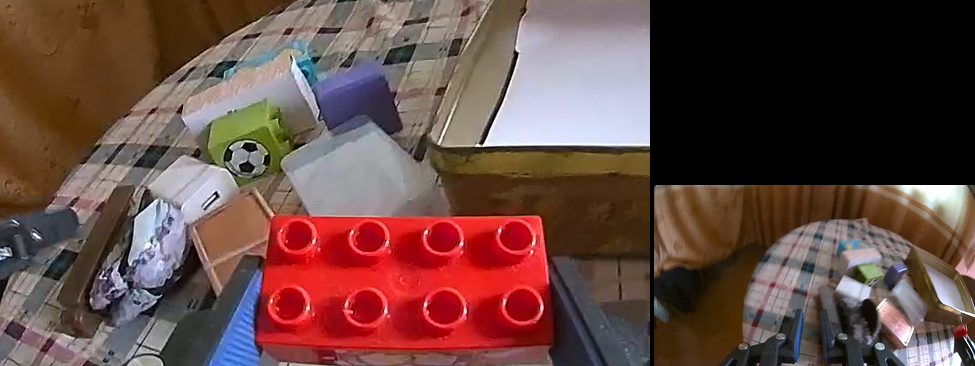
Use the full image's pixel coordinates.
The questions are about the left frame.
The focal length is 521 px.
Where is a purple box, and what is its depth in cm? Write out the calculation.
Location: (359, 95)
Edges: (318, 114), (394, 94)
Size in pixels = √((394 − 318)² + (114 − 94)²) = 79 px
True size ≈ 4.2 cm
Depth = focal length × true size / size in pixels = 521 × 4.2 / 79 = 27.7 cm
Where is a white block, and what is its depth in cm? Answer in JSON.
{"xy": [195, 187], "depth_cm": 26.6}
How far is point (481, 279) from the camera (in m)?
0.104
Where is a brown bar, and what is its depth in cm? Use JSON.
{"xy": [102, 251], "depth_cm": 23.6}
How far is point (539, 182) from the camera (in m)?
0.171
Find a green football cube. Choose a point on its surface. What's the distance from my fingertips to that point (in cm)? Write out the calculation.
Where the fingertips would meet: pixel (407, 275), depth ≈ 12.9 cm
Green football cube: pixel (246, 141), depth ≈ 28.0 cm
Forward = object depth − fingertip depth = 28.0 − 12.9 = 15.1 cm
Right of the fingertips ≈ -8.8 cm
Down from the fingertips ≈ -3.1 cm
Straight-line distance = √(forward² + right² + down²) = √(15.1² + (-8.8)² + (-3.1)²) = 17.7 cm
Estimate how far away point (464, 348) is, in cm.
9.5
